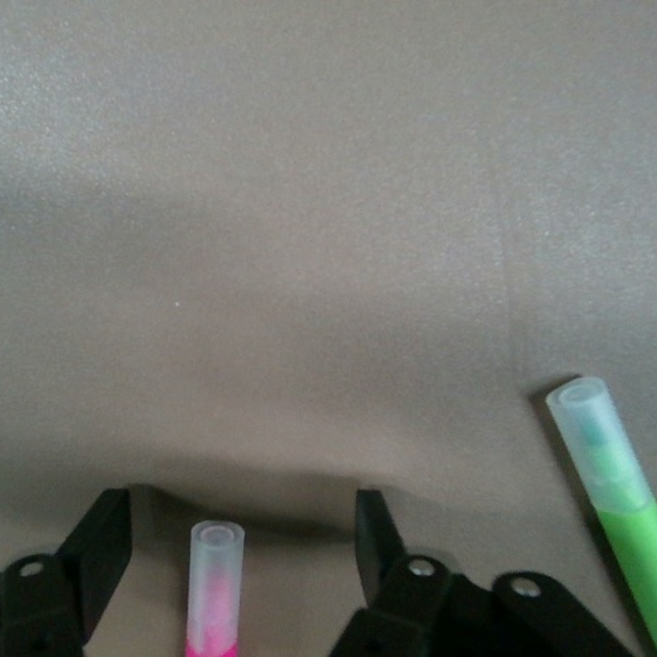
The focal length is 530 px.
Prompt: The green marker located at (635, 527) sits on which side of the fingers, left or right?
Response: right

